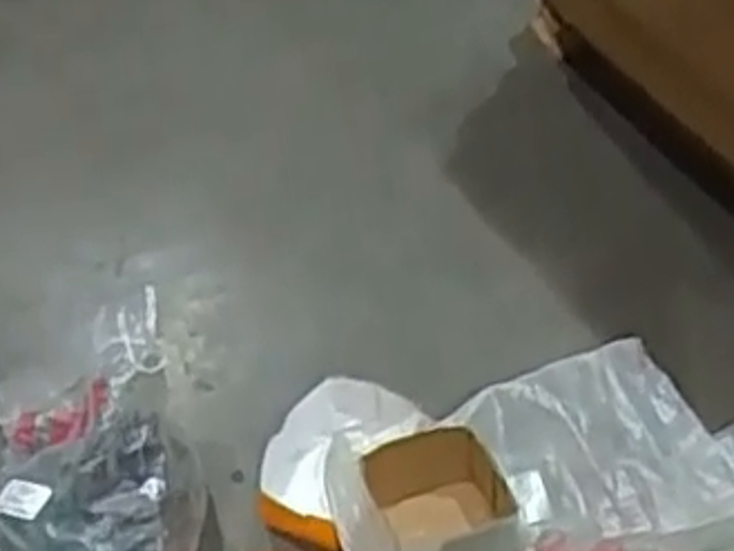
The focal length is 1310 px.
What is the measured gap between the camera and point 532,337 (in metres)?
1.622

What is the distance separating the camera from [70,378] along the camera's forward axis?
142.6 cm

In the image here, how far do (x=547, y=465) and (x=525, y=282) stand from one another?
0.297 m

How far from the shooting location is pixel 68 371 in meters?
1.433

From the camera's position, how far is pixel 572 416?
4.692 ft

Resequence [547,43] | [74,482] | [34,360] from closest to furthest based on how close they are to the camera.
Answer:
1. [74,482]
2. [34,360]
3. [547,43]

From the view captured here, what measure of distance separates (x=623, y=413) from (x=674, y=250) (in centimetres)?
27.7

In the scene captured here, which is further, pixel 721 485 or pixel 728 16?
pixel 728 16

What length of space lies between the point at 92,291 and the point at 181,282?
15.9cm

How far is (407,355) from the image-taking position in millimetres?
1647

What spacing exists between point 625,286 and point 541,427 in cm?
27.9

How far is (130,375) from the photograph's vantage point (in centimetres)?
132.2

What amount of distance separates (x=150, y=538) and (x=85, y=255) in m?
0.425

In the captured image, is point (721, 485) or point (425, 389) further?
point (425, 389)

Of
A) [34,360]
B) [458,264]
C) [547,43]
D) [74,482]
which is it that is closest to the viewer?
[74,482]

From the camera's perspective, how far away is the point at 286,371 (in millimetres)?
1621

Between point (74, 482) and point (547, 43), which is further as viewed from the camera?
point (547, 43)

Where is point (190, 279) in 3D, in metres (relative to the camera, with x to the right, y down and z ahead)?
(-0.224, 0.006, 1.664)

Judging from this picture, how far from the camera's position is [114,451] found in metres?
1.298

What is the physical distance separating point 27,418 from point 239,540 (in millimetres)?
274

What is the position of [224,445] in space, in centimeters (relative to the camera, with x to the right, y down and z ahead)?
(-16.6, 19.7, 150.9)

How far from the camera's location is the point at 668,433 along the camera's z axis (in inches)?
55.08

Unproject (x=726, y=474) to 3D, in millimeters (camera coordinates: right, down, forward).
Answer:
(371, 205, 1351)
